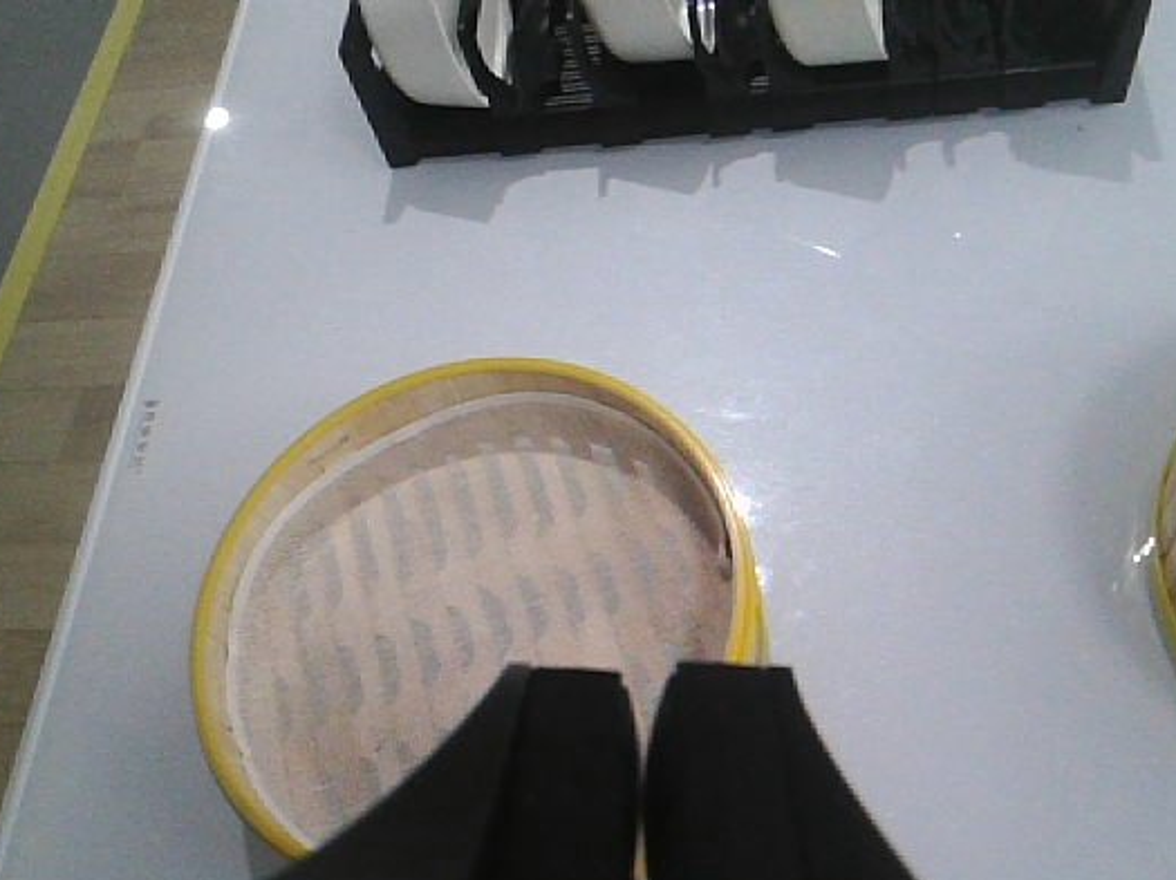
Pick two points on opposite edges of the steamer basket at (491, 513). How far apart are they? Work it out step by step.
True size ~ 21.9 cm
Opposite edges: (194, 671), (727, 484)
Size in the image = sqrt((727 - 194)**2 + (671 - 484)**2) = 565 px
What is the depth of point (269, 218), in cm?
62.8
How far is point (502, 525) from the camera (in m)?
0.48
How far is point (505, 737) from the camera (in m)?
0.10
